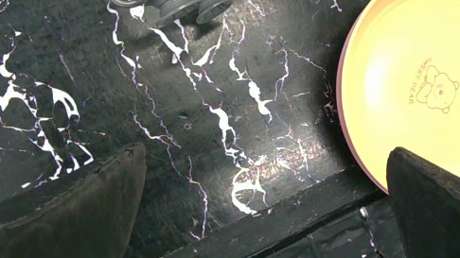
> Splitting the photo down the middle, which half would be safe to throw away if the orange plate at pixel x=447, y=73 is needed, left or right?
Left.
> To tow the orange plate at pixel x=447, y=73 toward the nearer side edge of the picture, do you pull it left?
No.
